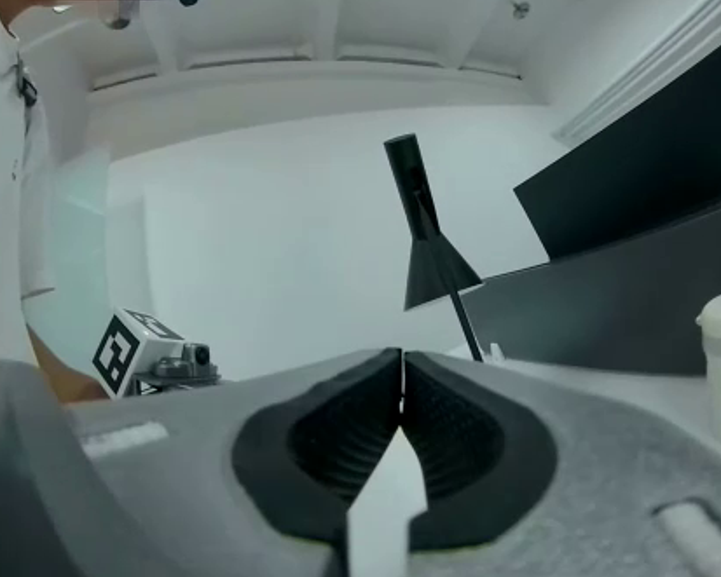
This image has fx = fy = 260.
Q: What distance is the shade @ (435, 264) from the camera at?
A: Depth: 0.37 meters.
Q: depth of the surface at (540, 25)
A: Depth: 1.70 meters.
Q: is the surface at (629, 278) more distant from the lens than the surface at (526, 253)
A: no
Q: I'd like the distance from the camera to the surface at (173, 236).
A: The surface at (173, 236) sits about 1.55 meters away.
